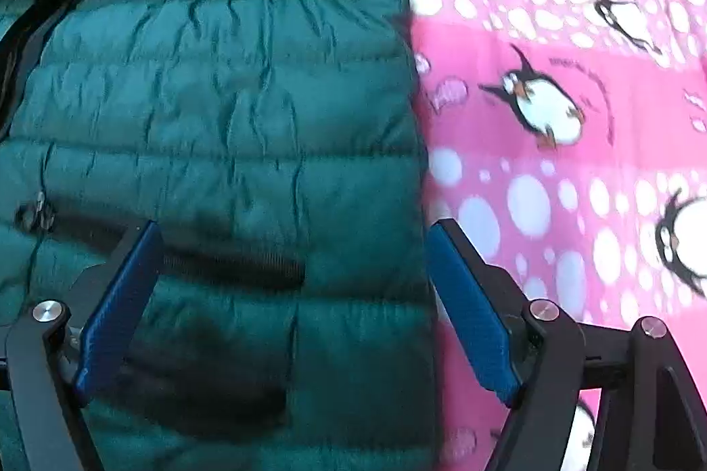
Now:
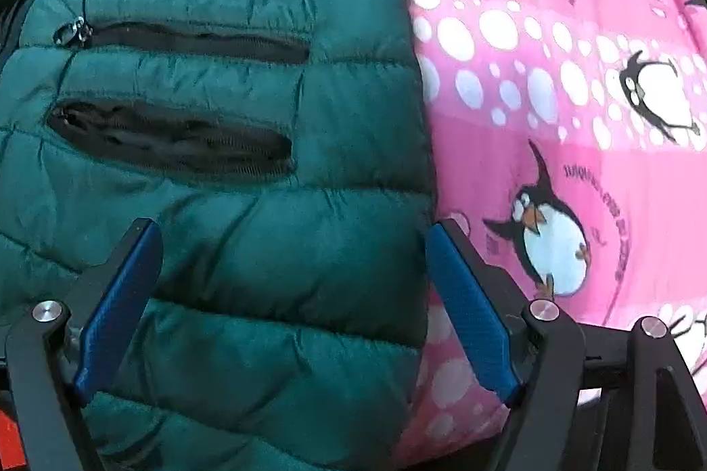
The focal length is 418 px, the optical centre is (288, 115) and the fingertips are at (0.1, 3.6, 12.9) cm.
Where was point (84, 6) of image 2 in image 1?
[42, 178]
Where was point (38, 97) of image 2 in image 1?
[10, 291]
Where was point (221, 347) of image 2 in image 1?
out of view
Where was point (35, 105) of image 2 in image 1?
[8, 299]
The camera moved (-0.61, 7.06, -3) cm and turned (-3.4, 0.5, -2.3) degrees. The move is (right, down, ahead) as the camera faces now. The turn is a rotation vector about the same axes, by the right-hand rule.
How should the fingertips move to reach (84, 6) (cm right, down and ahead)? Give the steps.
Match in image 1: (42, 178)
Lens distortion: too large to triangulate
Estimated depth ≈ 19.3 cm
Right of the camera ≈ -10.6 cm
Down from the camera ≈ -5.7 cm
From the fingertips = (right, down, depth) - fingertips = (-10.6, -5.7, 19.3) - (0.1, 3.6, 12.9) = (-10.7, -9.3, 6.4) cm
Between the fingers? no
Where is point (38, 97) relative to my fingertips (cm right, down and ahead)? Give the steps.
Match in image 1: (10, 291)
Lens distortion: too large to triangulate
Estimated depth ≈ 17.1 cm
Right of the camera ≈ -11.7 cm
Down from the camera ≈ -0.8 cm
From the fingertips = (right, down, depth) - fingertips = (-11.7, -0.8, 17.1) - (0.1, 3.6, 12.9) = (-11.8, -4.4, 4.2) cm
Between the fingers? no
